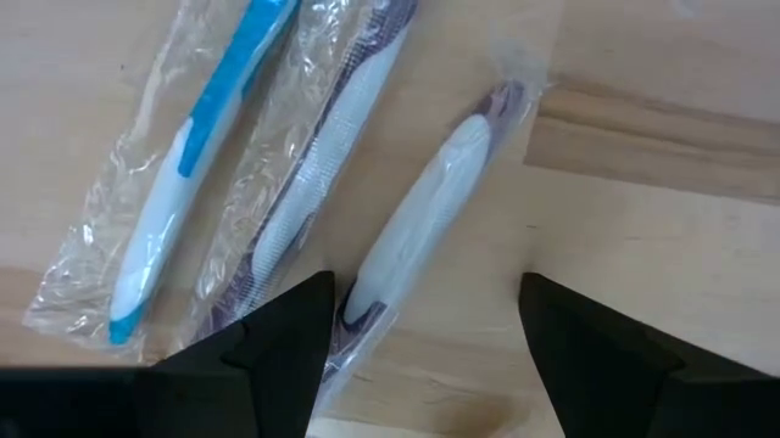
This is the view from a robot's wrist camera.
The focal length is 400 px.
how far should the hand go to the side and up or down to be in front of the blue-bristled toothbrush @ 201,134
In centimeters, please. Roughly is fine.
left 5 cm; up 4 cm

